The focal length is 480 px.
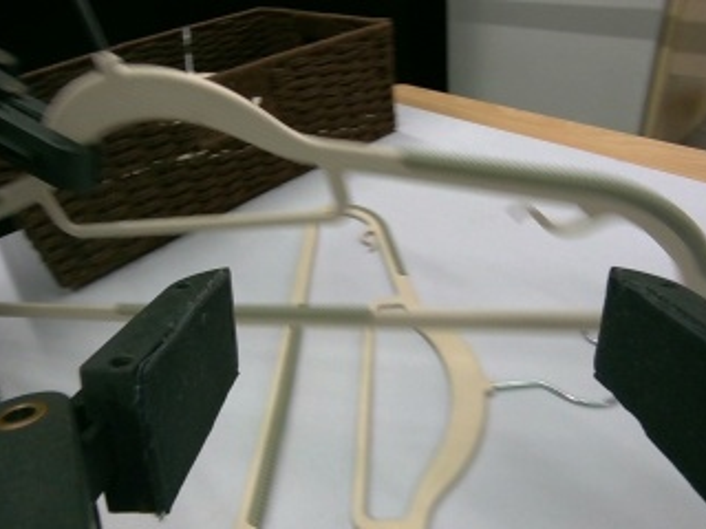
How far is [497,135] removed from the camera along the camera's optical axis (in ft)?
1.656

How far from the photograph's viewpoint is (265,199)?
1.564 feet

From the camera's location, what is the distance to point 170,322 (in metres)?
0.075

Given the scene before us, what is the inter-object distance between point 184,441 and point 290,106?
0.423 meters

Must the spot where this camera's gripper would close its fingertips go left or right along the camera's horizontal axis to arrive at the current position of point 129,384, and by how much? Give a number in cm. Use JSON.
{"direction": "left", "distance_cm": 4.3}

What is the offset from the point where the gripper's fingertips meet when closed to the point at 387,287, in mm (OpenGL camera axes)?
(11, -10, -235)

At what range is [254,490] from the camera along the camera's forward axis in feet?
0.792

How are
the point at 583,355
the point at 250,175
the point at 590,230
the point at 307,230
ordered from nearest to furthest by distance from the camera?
the point at 583,355 < the point at 590,230 < the point at 307,230 < the point at 250,175

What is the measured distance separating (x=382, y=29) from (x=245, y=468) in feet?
1.396

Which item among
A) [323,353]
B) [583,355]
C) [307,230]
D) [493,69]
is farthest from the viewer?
[493,69]

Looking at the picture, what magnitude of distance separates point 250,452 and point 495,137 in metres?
0.397

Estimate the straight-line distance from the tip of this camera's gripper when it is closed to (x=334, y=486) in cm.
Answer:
16.5

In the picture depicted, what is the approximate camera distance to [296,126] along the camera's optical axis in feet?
1.546

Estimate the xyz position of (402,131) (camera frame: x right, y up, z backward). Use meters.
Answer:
(0.058, 0.155, -0.553)

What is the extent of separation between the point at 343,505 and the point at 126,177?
1.006 feet

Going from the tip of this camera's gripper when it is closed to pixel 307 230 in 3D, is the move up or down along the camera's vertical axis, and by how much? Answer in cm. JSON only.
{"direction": "up", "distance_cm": 3.6}

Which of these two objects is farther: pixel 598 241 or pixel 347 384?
pixel 598 241

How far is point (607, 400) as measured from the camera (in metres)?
0.247

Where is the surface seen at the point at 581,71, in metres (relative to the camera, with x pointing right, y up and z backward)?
(0.690, 0.583, -1.410)

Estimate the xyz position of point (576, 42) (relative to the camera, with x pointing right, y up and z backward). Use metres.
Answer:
(0.661, 0.655, -1.378)

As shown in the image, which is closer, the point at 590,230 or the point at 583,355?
the point at 583,355

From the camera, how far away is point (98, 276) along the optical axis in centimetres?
41.5

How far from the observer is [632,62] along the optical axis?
130.4cm

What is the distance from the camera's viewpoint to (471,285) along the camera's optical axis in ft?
1.095

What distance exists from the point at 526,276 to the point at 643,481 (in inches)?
5.88

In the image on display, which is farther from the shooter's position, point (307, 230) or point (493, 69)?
point (493, 69)

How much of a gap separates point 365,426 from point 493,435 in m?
0.067
